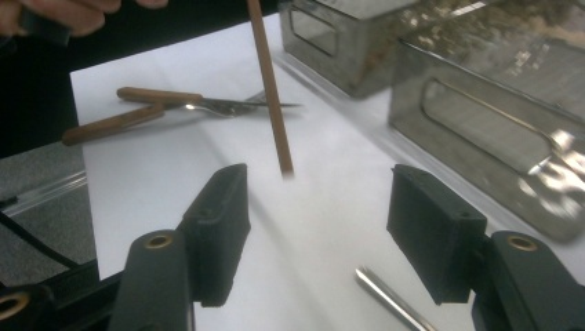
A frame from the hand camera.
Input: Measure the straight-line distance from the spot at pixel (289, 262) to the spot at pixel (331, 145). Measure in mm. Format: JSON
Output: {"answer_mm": 109}
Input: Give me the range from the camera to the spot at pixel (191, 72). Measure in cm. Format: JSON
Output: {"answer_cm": 35.8}
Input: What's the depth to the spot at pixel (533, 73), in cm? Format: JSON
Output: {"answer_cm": 29.6}
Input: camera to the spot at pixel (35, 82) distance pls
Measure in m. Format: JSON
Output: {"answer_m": 1.070}
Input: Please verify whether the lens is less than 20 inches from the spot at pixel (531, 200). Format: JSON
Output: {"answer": true}
